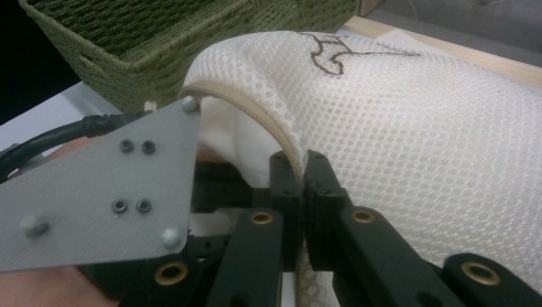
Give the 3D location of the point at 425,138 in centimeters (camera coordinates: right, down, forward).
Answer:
(7.8, -0.7, 14.0)

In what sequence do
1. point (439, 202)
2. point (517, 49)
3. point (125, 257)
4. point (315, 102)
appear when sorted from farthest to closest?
point (517, 49)
point (315, 102)
point (439, 202)
point (125, 257)

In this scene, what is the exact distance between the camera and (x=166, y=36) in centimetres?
47.7

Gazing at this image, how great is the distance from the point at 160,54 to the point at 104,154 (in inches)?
6.85

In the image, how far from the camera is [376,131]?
14.3 centimetres

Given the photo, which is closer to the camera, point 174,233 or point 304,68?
point 174,233

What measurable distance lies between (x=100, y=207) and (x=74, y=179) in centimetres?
1.2

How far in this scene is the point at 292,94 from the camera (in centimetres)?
14.8

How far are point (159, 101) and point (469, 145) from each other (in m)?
0.245

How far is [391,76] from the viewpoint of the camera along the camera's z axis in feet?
0.550

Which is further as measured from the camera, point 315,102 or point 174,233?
point 315,102

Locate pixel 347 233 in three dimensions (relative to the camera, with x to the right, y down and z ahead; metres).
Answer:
(0.018, 0.019, 0.066)

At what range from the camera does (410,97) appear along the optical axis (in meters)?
0.160

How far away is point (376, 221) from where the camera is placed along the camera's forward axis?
0.224 feet

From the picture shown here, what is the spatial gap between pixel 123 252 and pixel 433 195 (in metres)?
0.127

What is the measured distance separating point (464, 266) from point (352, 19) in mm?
493

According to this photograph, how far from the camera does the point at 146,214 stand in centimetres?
9.4

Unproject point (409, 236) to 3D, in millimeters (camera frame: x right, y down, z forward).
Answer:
(60, 36, 119)

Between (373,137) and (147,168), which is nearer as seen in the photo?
(147,168)

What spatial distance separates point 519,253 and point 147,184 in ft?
0.504

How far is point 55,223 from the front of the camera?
3.36 inches

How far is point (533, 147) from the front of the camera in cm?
13.9

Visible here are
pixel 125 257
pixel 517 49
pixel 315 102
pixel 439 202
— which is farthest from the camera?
pixel 517 49
